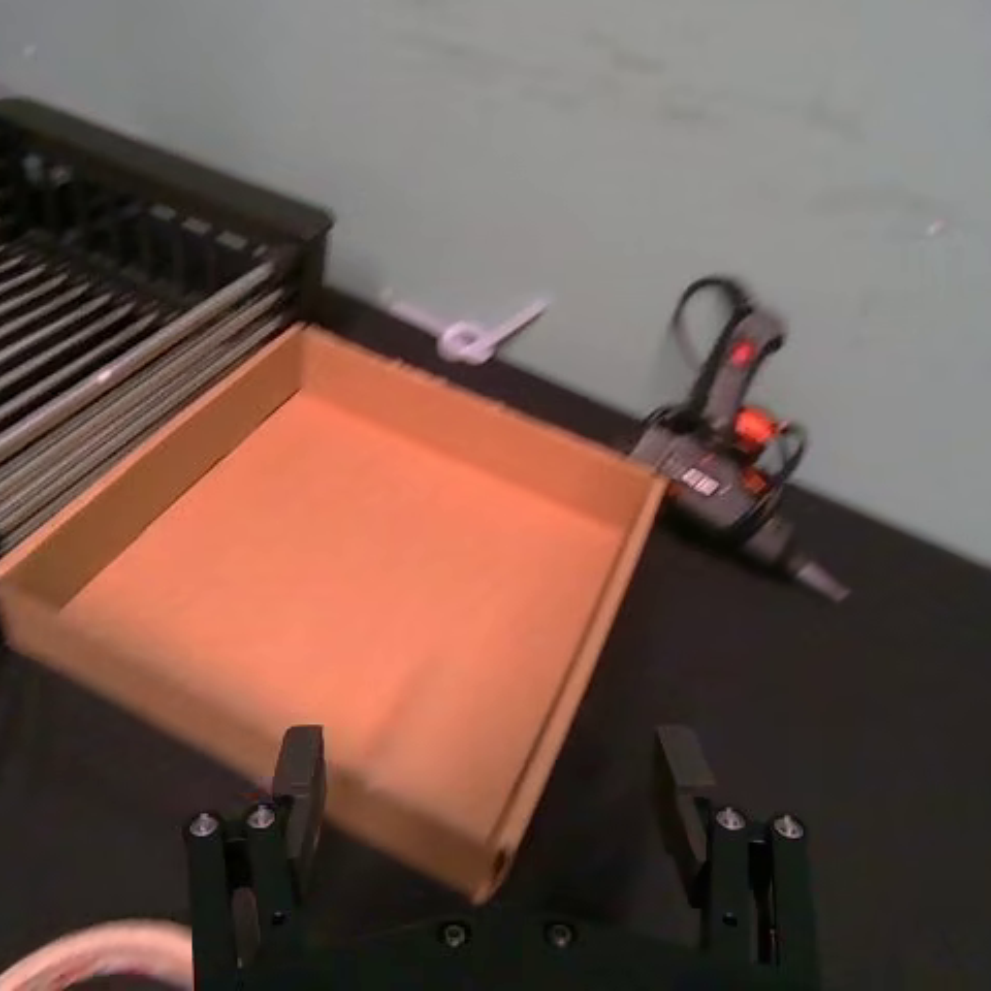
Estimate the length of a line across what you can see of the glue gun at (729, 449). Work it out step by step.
True size ≈ 7.6 cm
Edges: (655, 468), (804, 432)
Apparent size = √((804 − 655)² + (468 − 432)²) = 153 px
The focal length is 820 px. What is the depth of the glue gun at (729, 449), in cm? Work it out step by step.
Distance = focal length × true size ÷ apparent size = 820 × 7.6 ÷ 153 = 40.7 cm
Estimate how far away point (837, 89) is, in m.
0.338
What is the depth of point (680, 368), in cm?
44.4
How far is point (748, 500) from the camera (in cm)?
38.4
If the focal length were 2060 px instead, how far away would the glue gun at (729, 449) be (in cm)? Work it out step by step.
Distance = focal length × true size ÷ apparent size = 2060 × 7.6 ÷ 153 = 102.3 cm
